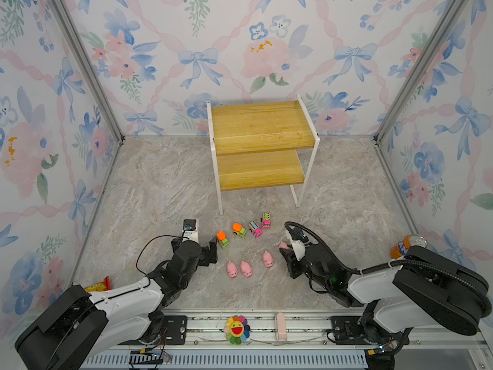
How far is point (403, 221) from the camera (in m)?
0.98
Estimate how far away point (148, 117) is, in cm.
117.8
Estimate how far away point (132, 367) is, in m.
0.71
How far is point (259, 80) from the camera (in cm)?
104.6
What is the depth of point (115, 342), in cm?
56.2
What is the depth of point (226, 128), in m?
0.79
